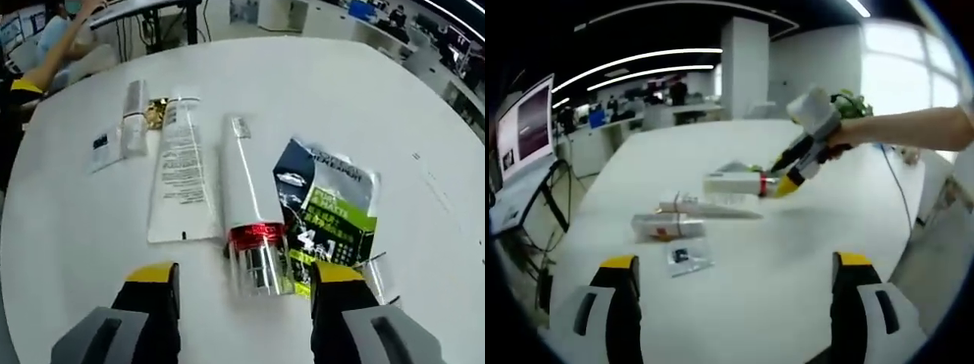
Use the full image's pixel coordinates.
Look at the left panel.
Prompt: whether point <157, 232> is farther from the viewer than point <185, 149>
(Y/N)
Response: N

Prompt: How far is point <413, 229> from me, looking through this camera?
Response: 17 cm

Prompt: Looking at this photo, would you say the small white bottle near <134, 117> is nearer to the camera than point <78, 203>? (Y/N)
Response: N

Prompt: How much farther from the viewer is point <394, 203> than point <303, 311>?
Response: 6 cm

